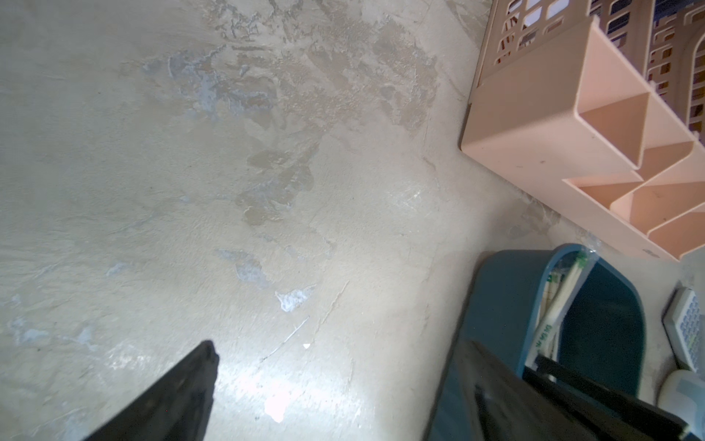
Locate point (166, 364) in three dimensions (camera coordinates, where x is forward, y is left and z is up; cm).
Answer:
(15.2, 10.8, -8.7)

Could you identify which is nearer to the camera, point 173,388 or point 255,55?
point 173,388

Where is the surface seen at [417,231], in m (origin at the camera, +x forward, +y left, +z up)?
(0.222, -0.068, -0.014)

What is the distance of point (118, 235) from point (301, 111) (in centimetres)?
14.0

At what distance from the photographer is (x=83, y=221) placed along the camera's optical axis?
0.461 feet

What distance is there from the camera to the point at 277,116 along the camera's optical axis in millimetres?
182

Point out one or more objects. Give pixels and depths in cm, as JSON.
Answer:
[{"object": "peach file organizer", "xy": [572, 126], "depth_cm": 15.9}, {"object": "box", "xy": [504, 298], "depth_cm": 19.4}]

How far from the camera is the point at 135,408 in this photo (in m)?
0.06

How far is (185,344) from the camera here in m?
0.16

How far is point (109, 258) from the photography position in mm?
144

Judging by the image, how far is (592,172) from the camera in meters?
0.20

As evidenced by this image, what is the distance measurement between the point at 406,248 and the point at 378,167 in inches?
2.81

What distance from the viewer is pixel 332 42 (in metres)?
0.20

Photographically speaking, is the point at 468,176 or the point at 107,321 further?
the point at 468,176

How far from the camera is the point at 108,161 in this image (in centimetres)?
14.5

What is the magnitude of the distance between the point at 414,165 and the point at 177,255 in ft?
0.64

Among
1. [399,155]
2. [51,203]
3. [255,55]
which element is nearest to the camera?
[51,203]

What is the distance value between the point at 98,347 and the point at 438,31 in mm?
349
